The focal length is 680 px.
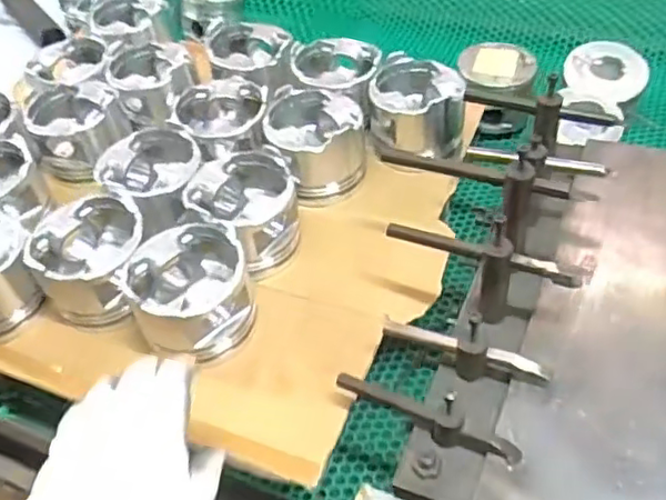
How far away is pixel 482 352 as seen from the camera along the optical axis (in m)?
0.523

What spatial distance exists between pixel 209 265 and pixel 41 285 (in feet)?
0.507

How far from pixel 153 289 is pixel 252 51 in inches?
15.14

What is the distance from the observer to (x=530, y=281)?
615mm

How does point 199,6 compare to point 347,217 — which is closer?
point 347,217

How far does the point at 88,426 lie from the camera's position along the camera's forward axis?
40.2 cm

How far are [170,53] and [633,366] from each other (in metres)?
0.618

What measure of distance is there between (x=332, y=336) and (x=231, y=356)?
92 millimetres

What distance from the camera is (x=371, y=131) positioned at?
780 mm

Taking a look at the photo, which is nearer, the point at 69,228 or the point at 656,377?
the point at 656,377

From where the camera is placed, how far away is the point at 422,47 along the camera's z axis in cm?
127.5

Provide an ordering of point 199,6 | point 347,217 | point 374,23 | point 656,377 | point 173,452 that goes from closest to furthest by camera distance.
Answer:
point 173,452, point 656,377, point 347,217, point 199,6, point 374,23

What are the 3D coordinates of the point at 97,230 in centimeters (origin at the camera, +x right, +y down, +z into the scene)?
(-23.2, -1.9, 67.1)

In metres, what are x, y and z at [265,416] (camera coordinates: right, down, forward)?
(-0.055, 0.136, 0.559)

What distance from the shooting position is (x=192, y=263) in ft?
2.064

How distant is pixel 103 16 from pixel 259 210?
0.490 meters

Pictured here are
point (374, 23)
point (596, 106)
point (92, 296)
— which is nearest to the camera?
point (92, 296)

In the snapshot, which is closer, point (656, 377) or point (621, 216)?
point (656, 377)

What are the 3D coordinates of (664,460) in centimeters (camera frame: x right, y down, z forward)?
(23.2, 14.7, 47.5)

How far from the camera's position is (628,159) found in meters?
0.704

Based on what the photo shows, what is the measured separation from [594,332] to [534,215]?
0.472ft

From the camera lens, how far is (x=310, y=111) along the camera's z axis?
0.765m

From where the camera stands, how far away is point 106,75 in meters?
0.796
